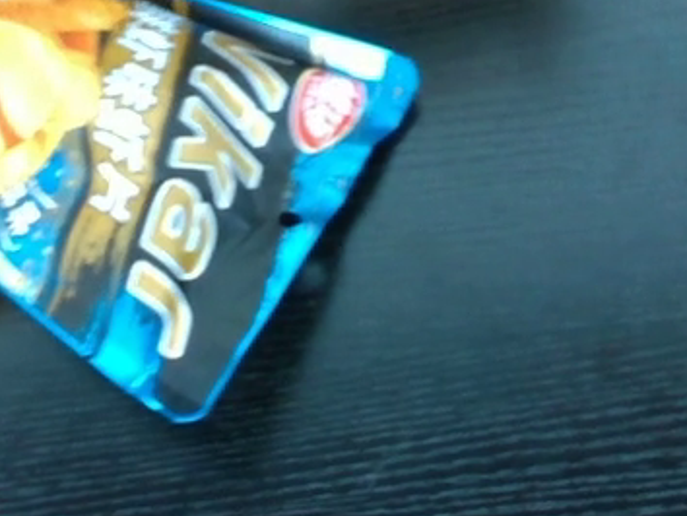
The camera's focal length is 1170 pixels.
Question: What is the distance between the camera and point (x=175, y=113) in inches? A rough figure will do.
Answer: 15 inches.

Question: Estimate, in the real 3D scene, the distance from point (x=224, y=480) to point (x=175, y=113). (Unit: inches) A rough figure will do.
Answer: 5 inches.

Question: What's the camera's distance to point (x=200, y=2) in inches? A rough figure will do.
Answer: 16 inches.

Question: Please tell me the depth of point (x=235, y=235) as seen from the camera. (Unit: inches) A rough figure will do.
Answer: 15 inches.

